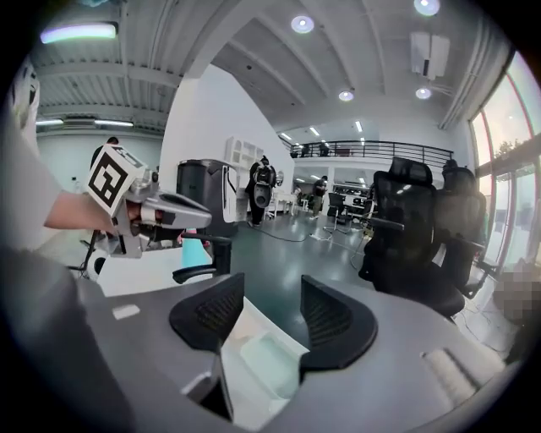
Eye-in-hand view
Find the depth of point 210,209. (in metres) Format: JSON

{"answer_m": 1.427}

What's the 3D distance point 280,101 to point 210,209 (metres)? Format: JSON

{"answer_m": 6.924}

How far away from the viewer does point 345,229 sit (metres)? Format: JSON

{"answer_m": 3.464}

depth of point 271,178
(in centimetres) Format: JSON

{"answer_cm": 218.2}

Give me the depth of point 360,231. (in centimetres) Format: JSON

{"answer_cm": 351.3}

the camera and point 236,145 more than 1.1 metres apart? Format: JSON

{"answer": true}

